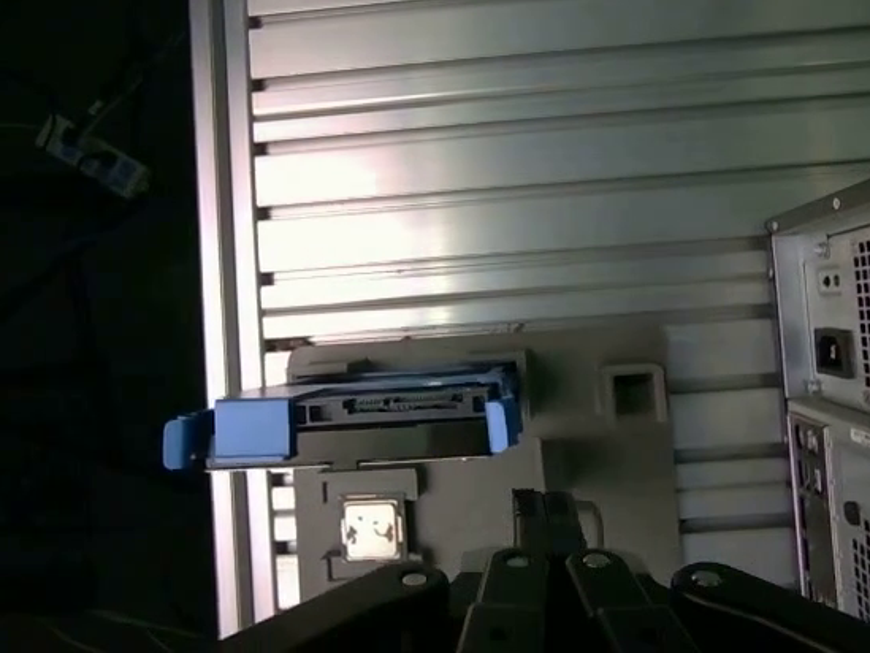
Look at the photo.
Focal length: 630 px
Width across the square silver processor chip, please. (Unit: m) Approx. 0.033 m.
